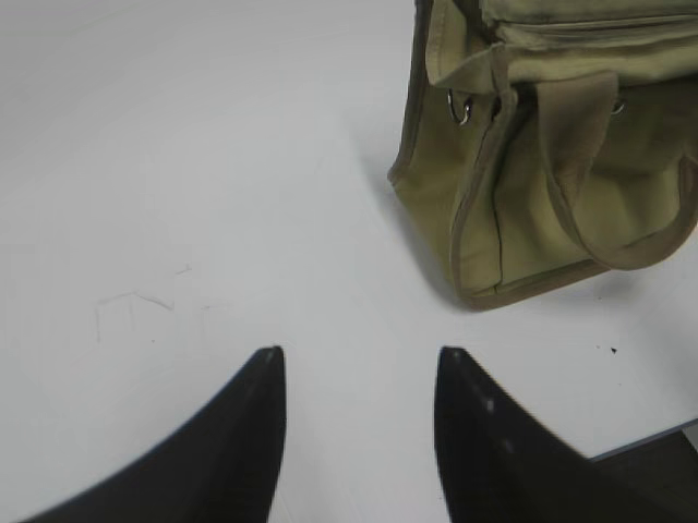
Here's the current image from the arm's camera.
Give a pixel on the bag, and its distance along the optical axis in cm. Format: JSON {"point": [513, 208], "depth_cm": 38.1}
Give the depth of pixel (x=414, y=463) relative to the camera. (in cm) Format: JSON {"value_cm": 33.6}
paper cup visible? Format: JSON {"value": false}
